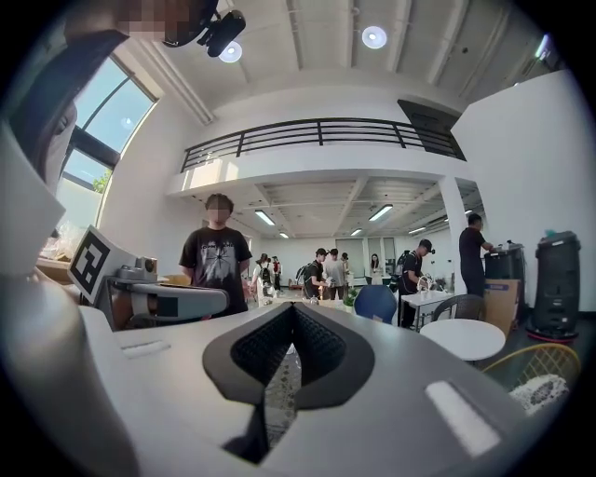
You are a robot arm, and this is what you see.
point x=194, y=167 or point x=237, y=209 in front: point x=194, y=167
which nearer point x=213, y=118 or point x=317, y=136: point x=317, y=136
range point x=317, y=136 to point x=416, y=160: 1.72 meters
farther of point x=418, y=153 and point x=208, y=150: point x=208, y=150
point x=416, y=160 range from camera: 1.67 meters
